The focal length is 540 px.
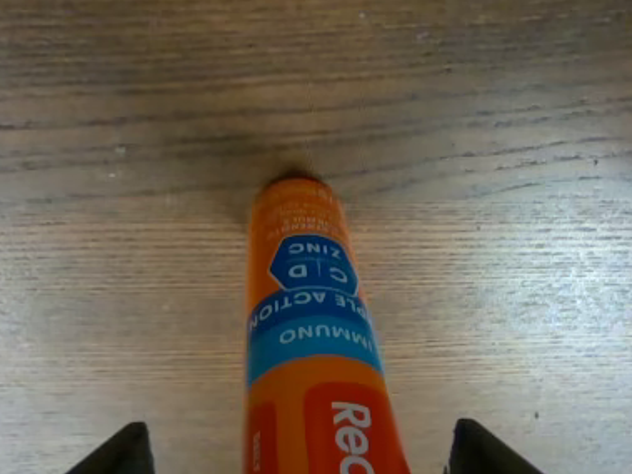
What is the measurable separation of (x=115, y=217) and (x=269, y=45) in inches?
2.54

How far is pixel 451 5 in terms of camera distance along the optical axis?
0.13m

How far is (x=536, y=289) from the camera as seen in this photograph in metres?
0.18

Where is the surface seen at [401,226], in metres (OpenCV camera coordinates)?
(0.025, -0.003, 0.162)

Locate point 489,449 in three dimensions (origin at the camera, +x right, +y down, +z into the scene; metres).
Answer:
(0.026, 0.031, 0.079)

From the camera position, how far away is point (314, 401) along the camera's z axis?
82 millimetres

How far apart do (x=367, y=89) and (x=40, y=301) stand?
11.7cm

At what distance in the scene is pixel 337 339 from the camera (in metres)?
0.10

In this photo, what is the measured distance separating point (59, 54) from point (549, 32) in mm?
121

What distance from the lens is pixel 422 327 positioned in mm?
182

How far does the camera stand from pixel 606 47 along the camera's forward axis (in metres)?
0.14

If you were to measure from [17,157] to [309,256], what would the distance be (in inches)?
3.36

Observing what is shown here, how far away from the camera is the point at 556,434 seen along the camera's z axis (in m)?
0.22

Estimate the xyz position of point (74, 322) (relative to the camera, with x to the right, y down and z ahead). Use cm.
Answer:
(-7.8, 2.8, 17.1)

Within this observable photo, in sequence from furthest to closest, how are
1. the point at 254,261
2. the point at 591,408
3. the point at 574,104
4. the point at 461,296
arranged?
the point at 591,408
the point at 461,296
the point at 574,104
the point at 254,261

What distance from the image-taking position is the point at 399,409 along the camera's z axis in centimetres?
20.3

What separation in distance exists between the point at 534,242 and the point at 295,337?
0.10m

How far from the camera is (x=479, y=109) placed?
14.5cm

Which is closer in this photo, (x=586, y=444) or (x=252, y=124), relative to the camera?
(x=252, y=124)

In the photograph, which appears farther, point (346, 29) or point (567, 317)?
point (567, 317)

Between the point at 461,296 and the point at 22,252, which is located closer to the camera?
the point at 22,252

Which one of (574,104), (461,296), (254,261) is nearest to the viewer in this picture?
(254,261)

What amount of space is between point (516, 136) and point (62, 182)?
0.12 m
